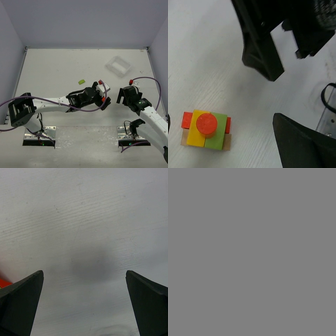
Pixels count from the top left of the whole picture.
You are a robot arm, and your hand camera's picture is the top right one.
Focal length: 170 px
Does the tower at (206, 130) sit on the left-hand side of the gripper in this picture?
yep
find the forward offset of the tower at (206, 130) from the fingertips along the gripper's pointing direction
approx. 0.029 m
